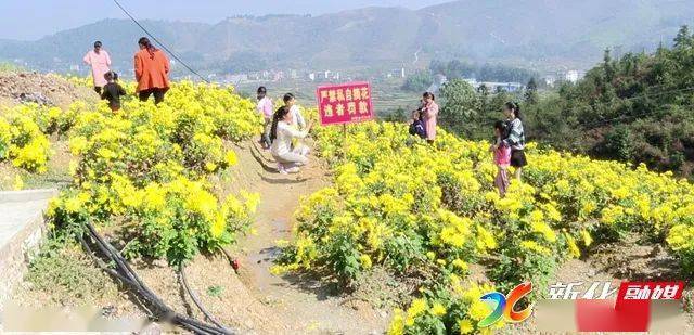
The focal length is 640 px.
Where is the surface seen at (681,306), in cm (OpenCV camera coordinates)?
(386, 160, 733)

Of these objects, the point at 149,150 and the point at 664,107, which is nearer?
the point at 149,150

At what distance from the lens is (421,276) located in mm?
7293

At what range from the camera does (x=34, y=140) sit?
8.04 metres

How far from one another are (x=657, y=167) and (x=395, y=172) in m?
44.8

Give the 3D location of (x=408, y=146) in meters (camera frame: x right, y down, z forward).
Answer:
(1.38, -0.46, 14.30)

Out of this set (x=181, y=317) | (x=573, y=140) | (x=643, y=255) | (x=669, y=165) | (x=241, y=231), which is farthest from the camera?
(x=573, y=140)

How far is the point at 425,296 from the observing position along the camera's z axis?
661 centimetres

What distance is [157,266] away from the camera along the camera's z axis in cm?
628

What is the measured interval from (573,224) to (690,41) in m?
67.1

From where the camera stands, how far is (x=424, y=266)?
24.1ft

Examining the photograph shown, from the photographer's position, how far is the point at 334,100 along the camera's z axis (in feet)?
39.0

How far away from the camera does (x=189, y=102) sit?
10.6 m

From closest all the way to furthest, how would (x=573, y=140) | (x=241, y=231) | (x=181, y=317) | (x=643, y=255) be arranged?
(x=181, y=317)
(x=241, y=231)
(x=643, y=255)
(x=573, y=140)

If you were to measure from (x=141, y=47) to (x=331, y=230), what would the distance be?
628cm

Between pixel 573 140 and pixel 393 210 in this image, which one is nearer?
pixel 393 210

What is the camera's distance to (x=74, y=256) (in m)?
6.10

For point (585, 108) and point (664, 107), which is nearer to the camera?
point (664, 107)

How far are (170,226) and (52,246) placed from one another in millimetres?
1164

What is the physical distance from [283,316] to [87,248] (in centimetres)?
203

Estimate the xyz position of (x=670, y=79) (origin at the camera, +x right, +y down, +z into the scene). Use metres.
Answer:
(30.87, -8.38, 60.59)

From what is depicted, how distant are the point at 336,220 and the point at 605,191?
5.45 m

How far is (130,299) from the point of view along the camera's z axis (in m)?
5.83
